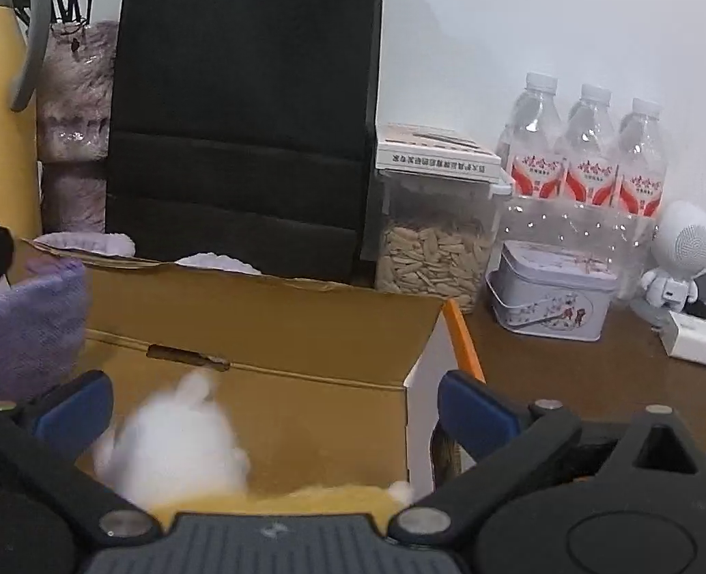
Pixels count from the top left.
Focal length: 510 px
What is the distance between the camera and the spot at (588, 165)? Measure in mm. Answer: approximately 461 mm
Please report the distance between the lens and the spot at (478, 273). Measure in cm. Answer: approximately 44.4 cm
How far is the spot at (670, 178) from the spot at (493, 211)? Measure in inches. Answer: approximately 10.6 in
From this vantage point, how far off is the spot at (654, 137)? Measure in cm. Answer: approximately 45.5 cm
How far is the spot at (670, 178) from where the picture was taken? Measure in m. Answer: approximately 0.497 m
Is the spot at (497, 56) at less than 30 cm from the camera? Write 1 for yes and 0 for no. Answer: 0
